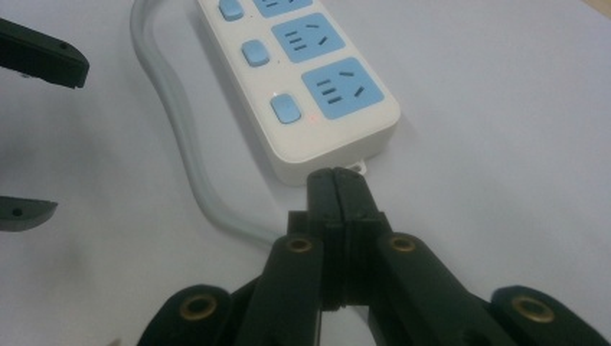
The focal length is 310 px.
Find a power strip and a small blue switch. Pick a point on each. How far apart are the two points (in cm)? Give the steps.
Power strip: pixel (322, 104), depth ≈ 16.2 cm
Small blue switch: pixel (283, 104), depth ≈ 16.2 cm
Gap across the image ≈ 2.0 cm
Depth gap = 16.2 - 16.2 = 0.0 cm
Distance = √(gap across the image² + depth gap²) = √(2.0² + 0.0²) = 2.0 cm
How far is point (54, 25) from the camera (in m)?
0.225
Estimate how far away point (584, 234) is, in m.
0.166
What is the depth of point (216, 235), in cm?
16.1
